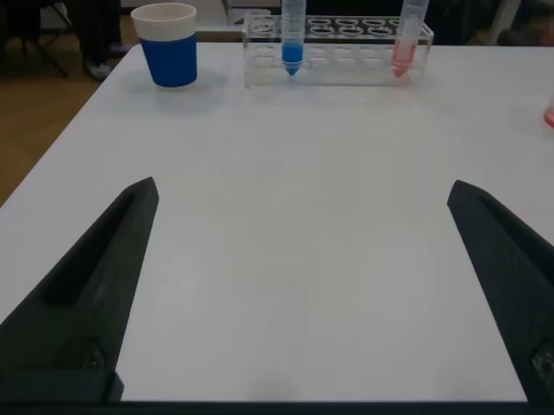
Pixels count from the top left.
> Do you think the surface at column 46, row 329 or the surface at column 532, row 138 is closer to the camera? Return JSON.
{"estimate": "surface at column 46, row 329"}
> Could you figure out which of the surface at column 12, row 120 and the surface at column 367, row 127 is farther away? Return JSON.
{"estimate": "surface at column 12, row 120"}
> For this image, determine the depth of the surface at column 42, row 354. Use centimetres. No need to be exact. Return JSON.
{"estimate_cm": 7}
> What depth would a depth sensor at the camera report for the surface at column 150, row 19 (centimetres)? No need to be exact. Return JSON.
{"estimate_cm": 46}
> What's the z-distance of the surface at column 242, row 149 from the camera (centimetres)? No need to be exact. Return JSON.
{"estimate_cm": 39}
